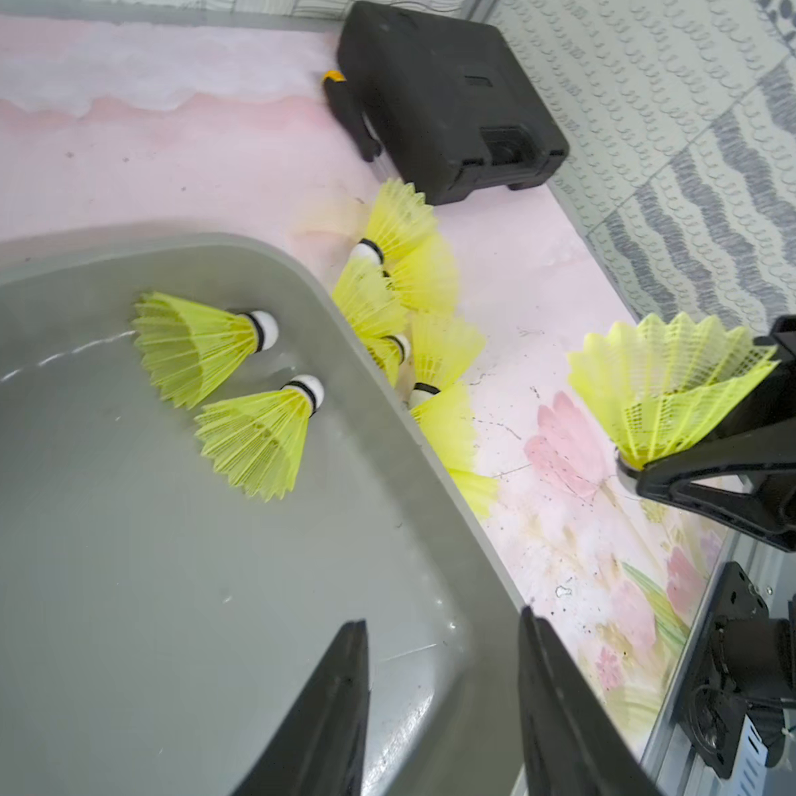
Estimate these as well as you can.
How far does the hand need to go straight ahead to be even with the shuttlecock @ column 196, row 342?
about 16.7 centimeters
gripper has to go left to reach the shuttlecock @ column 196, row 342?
yes
